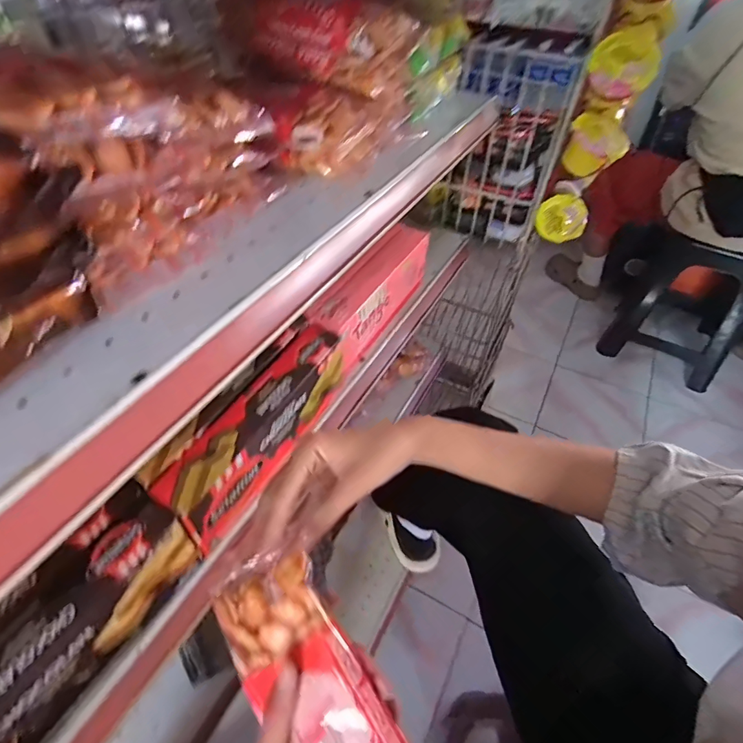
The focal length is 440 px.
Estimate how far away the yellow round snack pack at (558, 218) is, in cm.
63.4
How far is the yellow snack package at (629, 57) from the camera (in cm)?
50.4
